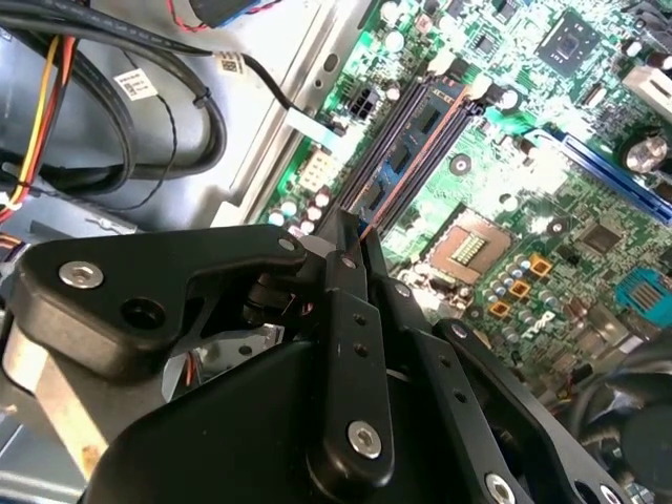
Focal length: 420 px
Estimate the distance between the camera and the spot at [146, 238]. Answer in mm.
approximately 85 millimeters
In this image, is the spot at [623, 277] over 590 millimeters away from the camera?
nope
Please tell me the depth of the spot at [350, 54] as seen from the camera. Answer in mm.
approximately 195 millimeters
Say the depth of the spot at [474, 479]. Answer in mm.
approximately 63 millimeters
